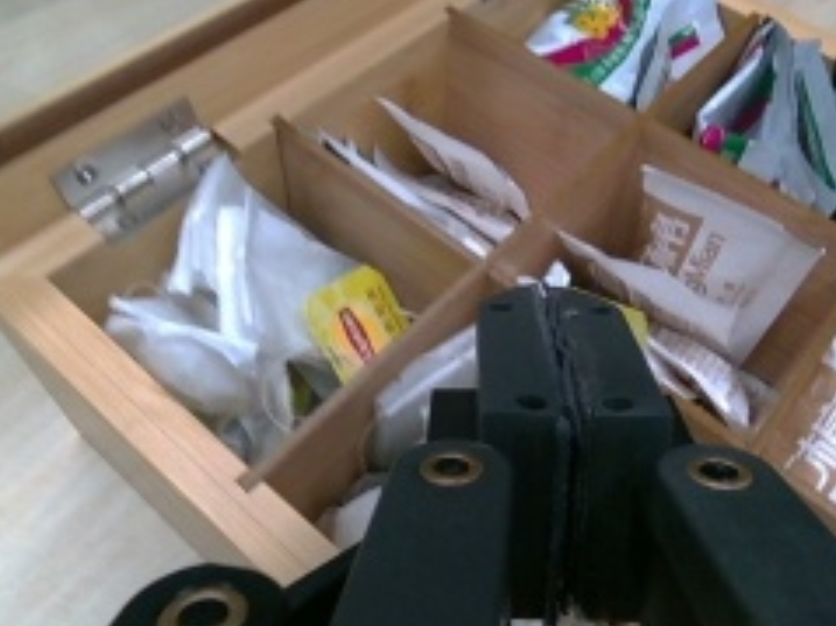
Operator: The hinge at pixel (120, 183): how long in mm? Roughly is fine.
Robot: 36 millimeters
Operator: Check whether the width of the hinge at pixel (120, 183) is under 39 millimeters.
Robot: yes
